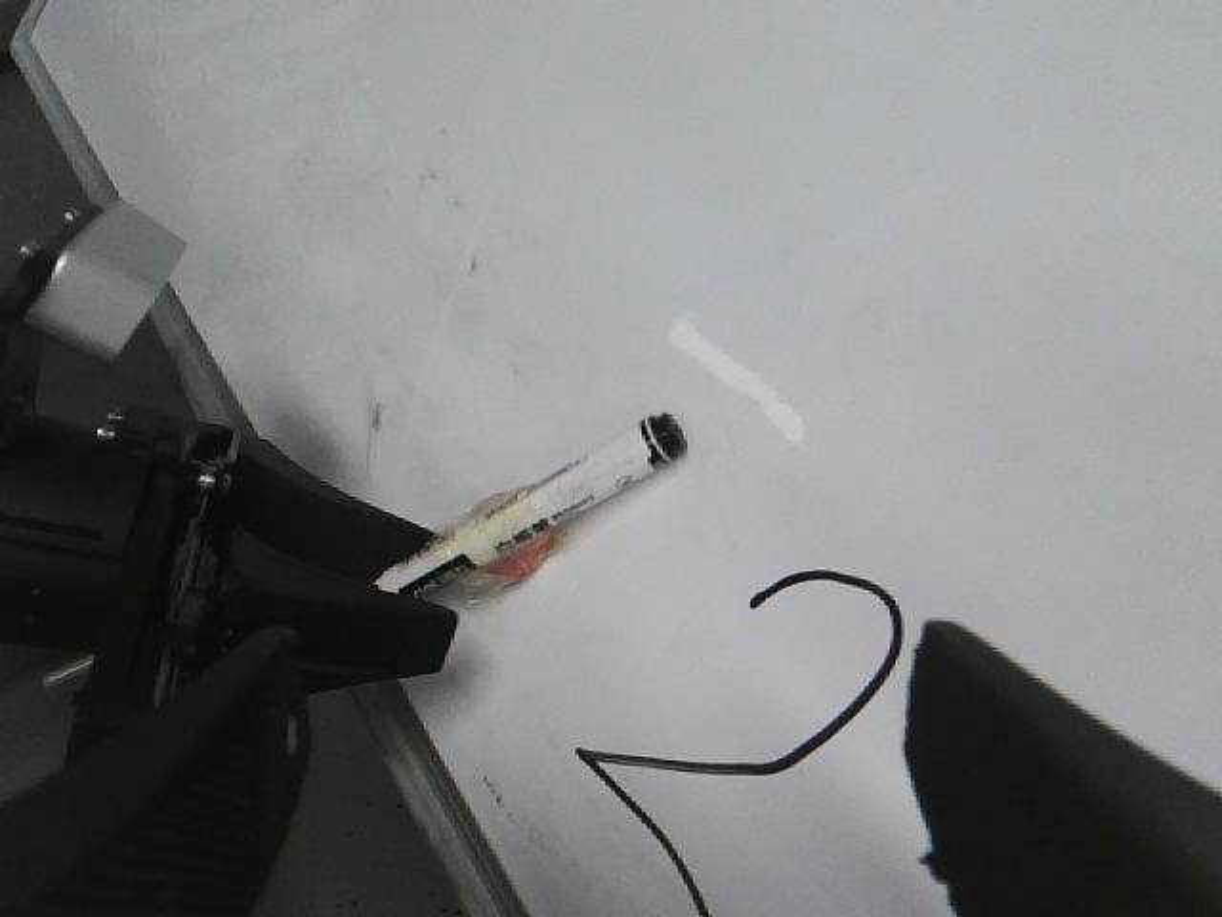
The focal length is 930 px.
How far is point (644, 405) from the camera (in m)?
0.301
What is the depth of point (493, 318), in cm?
34.9
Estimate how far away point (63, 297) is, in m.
0.226
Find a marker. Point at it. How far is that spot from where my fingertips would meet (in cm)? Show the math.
Where the fingertips would meet: pixel (624, 692), depth ~ 11.7 cm
Marker: pixel (503, 526), depth ~ 31.0 cm
Forward = object depth - fingertip depth = 31.0 - 11.7 = 19.3 cm
Right of the fingertips ~ -3.9 cm
Down from the fingertips ~ -0.3 cm
Total distance = sqrt(forward**2 + right**2 + down**2) = sqrt(19.3**2 + (-3.9)**2 + (-0.3)**2) = 19.7 cm
